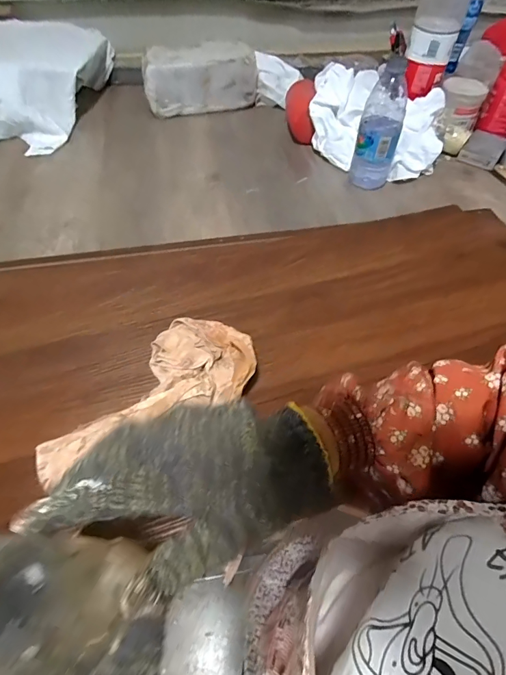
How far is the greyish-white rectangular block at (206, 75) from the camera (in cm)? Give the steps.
Edges: (142, 81), (257, 72)
Physical span ≈ 24.6 cm
Span in pixels = √((257 − 142)² + (81 − 72)²) = 115 px
Focal length ≈ 380 px
Depth = focal length × physical span / span in pixels = 380 × 24.6 / 115 = 81.3 cm
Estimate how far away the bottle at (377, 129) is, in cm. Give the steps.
Edges: (401, 55), (362, 189)
Physical span ≈ 23.2 cm
Span in pixels = √((401 − 362)² + (189 − 55)²) = 140 px
Depth = focal length × physical span / span in pixels = 380 × 23.2 / 140 = 63.0 cm
